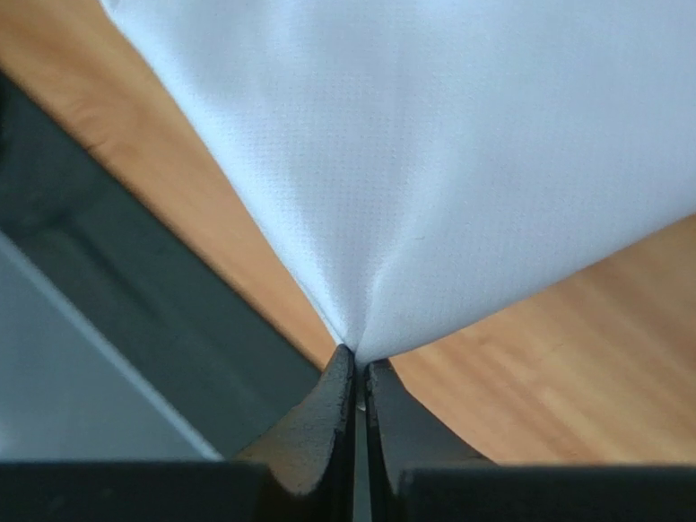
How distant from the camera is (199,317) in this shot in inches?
11.97

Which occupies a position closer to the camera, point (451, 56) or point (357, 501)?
point (357, 501)

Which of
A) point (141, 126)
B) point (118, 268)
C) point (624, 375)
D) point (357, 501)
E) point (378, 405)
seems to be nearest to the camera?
point (357, 501)

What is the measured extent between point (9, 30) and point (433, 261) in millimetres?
275

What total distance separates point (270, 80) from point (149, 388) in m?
0.252

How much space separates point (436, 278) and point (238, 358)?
17.9 cm

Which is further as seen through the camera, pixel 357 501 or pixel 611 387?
pixel 611 387

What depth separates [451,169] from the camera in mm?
152

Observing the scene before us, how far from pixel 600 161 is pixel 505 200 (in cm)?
2.5

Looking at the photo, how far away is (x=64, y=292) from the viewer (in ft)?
1.219

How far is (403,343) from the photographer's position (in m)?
0.141

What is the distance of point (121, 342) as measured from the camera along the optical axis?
1.175 feet

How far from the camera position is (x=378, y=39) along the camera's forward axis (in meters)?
0.166

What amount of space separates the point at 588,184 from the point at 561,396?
0.092 metres

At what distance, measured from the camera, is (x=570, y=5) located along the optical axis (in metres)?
0.146

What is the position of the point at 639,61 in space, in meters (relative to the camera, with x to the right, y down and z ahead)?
(0.071, -0.049, 0.139)

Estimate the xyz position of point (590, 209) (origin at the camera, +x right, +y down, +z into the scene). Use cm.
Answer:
(6.1, -1.3, 14.3)

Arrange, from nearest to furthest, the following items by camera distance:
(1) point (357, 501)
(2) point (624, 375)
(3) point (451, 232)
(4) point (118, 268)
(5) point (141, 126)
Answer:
1. (1) point (357, 501)
2. (3) point (451, 232)
3. (2) point (624, 375)
4. (5) point (141, 126)
5. (4) point (118, 268)

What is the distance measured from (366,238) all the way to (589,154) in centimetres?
6.0

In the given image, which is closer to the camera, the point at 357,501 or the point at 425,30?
the point at 357,501

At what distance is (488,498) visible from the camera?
0.031 metres

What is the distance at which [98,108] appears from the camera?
0.286 metres

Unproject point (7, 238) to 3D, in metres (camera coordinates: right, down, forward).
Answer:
(-0.223, -0.015, 0.386)
